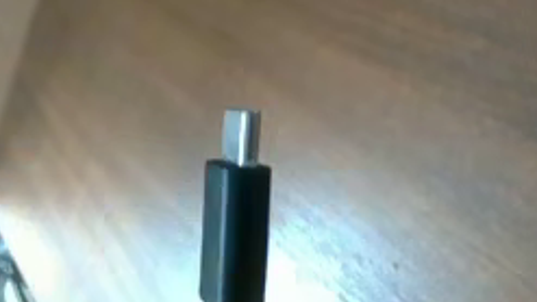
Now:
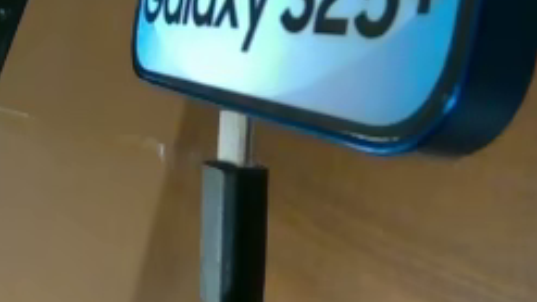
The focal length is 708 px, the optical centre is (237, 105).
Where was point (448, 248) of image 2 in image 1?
[398, 3]
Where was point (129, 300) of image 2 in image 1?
[12, 66]
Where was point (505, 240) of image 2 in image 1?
out of view
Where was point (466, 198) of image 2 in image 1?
out of view
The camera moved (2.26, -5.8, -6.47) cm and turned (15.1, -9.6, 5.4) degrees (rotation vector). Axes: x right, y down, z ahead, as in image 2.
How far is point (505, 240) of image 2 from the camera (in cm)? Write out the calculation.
Match in image 1: out of view, so can't triangulate
Estimated depth ≈ 41.7 cm
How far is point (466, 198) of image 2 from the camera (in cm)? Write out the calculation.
Match in image 1: out of view, so can't triangulate
Estimated depth ≈ 45.4 cm
